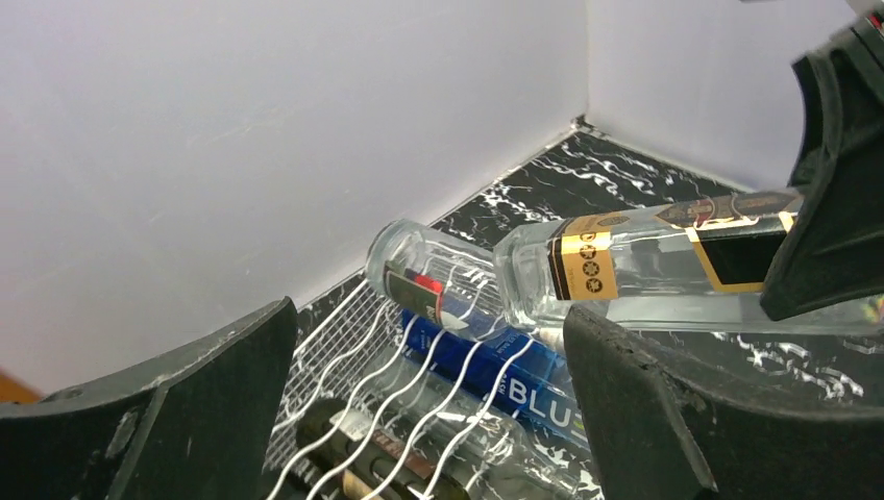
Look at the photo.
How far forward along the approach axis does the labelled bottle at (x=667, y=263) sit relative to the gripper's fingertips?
2.7 inches
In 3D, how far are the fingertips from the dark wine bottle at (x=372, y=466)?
13.7 inches
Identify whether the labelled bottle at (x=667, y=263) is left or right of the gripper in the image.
Right
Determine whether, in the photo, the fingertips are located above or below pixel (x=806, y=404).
Above
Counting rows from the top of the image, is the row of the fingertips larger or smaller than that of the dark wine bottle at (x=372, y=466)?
Smaller
